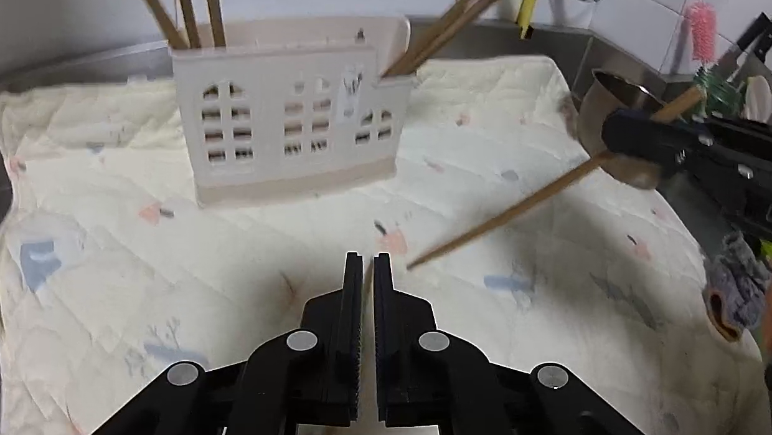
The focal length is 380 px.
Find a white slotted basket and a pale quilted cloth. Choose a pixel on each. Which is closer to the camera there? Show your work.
White slotted basket: at (290, 109), depth ~ 27.9 cm
Pale quilted cloth: at (114, 281), depth ~ 23.5 cm
Comparison: 23.5 < 27.9
Closer: pale quilted cloth
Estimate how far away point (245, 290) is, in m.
0.26
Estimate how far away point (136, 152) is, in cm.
32.7
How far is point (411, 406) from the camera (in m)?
0.07
